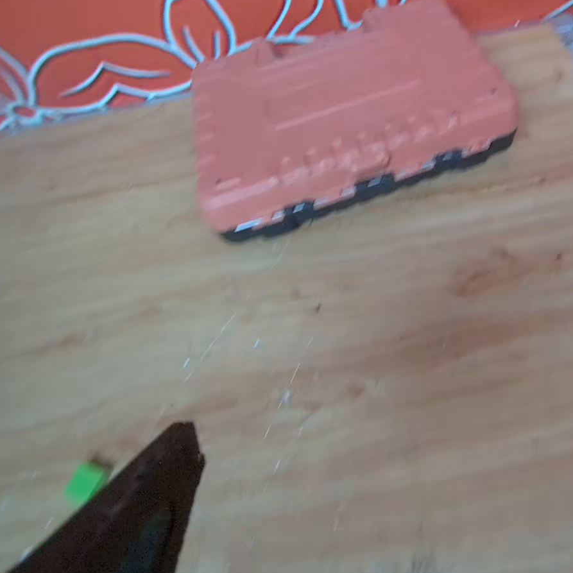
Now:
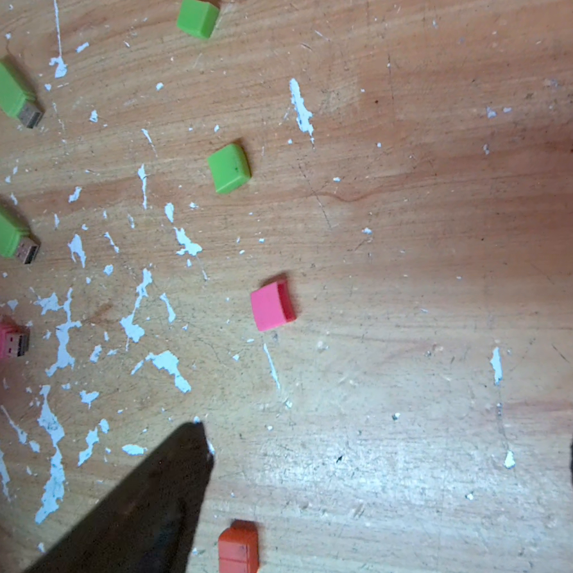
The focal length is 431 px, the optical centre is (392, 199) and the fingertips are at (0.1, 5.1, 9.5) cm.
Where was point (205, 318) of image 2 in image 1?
out of view
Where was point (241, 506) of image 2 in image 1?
out of view
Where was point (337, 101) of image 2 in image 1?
out of view
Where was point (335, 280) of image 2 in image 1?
out of view
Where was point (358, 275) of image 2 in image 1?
out of view
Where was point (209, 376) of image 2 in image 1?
out of view
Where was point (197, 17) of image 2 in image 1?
[88, 481]
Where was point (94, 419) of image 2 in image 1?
out of view
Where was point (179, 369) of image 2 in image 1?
out of view
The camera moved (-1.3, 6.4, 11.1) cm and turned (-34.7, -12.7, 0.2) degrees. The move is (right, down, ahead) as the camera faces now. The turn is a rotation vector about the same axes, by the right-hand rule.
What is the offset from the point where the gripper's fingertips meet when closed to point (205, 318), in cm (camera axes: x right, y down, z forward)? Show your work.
Same point in image 1: out of view, so can't triangulate
Depth by eye ≈ 22.0 cm
Right of the camera ≈ -9.6 cm
Down from the camera ≈ 5.7 cm
Offset = (right, down, depth) − fingertips = (-9.6, 5.7, 22.0) − (0.1, 5.1, 9.5) = (-9.7, 0.6, 12.5) cm
Would the fingertips close on that exact spot? no
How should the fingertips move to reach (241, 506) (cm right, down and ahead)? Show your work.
Same point in image 1: out of view, so can't triangulate
Depth by eye ≈ 20.5 cm
Right of the camera ≈ -7.2 cm
Down from the camera ≈ 13.6 cm
Offset = (right, down, depth) − fingertips = (-7.2, 13.6, 20.5) − (0.1, 5.1, 9.5) = (-7.3, 8.5, 11.0) cm
Would the fingertips close on that exact spot? no
